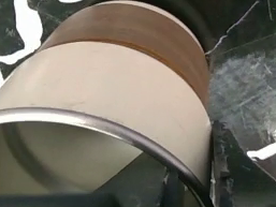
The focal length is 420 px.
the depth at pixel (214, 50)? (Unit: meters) Maybe 0.170 meters.
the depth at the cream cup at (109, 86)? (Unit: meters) Maybe 0.103 meters.
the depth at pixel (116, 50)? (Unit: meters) Maybe 0.117 meters.
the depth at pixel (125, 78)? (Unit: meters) Maybe 0.107 meters.
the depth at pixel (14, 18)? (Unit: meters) Maybe 0.186 meters.
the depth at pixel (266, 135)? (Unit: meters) Maybe 0.187 meters.
